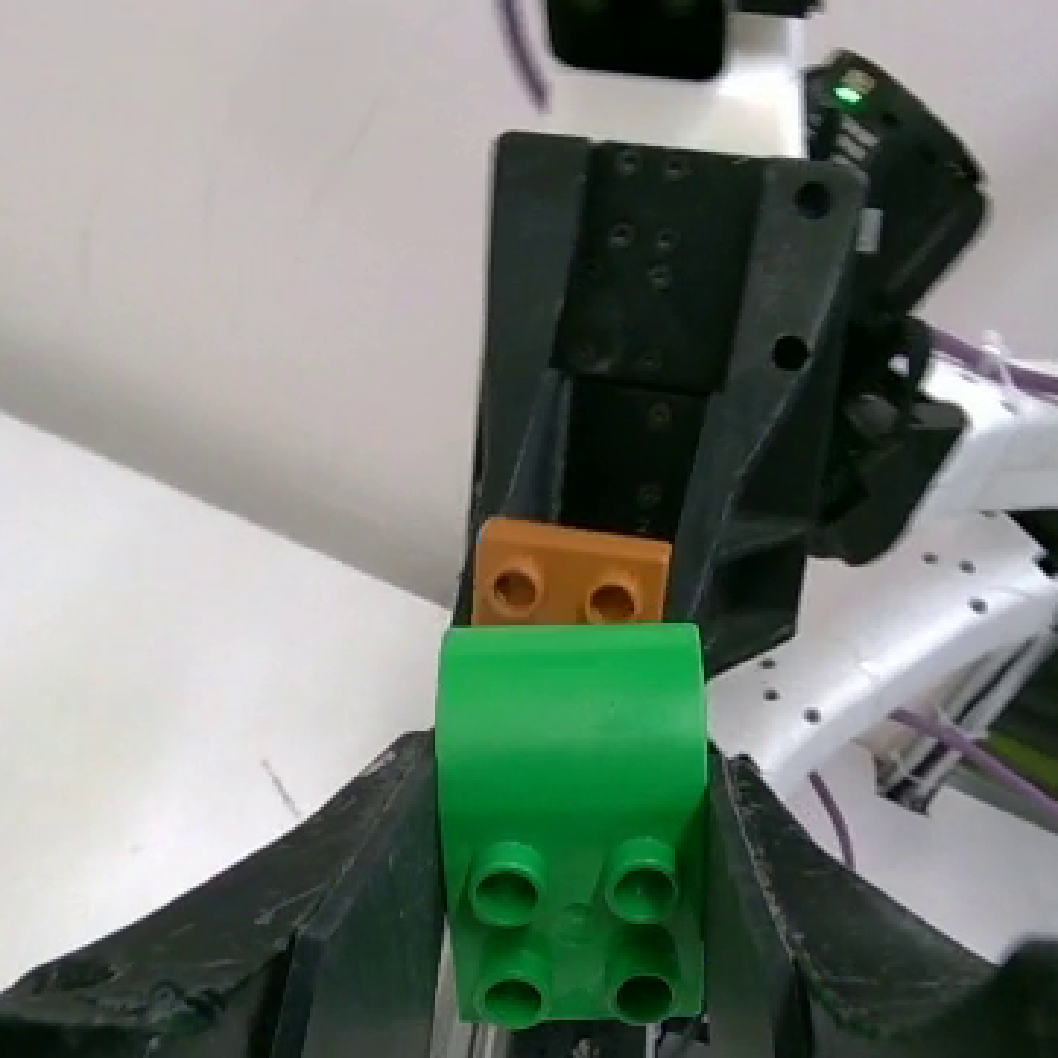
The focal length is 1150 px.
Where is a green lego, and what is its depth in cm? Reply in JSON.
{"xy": [568, 726], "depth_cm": 13.3}
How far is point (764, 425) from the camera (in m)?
0.220
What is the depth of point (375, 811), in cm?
11.7
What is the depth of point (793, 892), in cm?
9.5
